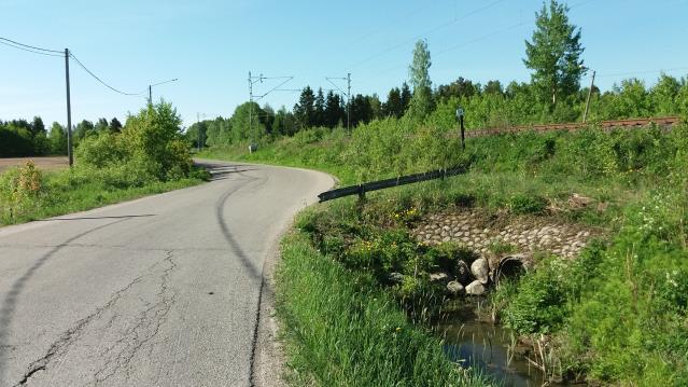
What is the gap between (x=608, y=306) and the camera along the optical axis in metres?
7.71

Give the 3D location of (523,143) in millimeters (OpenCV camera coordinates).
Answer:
(7305, -2012, 20516)

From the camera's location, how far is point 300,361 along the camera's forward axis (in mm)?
4828

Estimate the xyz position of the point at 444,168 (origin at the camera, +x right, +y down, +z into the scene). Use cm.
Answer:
(366, -90, 1844)

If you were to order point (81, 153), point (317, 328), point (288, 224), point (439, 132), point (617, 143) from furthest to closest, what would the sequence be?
point (81, 153) → point (439, 132) → point (617, 143) → point (288, 224) → point (317, 328)

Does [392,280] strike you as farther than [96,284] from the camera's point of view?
Yes

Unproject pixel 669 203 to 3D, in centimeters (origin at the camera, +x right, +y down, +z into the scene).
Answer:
(569, 17, 884)

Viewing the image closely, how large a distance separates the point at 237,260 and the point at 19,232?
21.9 feet

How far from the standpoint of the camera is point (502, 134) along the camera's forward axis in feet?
73.3

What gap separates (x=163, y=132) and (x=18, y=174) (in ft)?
38.0

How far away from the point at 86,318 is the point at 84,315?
138 mm

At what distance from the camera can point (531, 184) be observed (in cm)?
1478

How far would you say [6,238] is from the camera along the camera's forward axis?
1136 cm

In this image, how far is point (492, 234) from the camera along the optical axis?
43.5 ft

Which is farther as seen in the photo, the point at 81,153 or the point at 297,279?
the point at 81,153

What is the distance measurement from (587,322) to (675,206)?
107 inches

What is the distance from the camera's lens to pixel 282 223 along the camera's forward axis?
13.3m

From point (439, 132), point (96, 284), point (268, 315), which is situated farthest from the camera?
point (439, 132)

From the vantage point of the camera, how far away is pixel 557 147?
19.1 m

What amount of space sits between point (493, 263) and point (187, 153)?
86.6 ft

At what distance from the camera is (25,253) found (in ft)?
31.7

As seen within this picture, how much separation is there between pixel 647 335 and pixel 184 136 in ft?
111

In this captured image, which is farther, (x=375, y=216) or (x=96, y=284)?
(x=375, y=216)
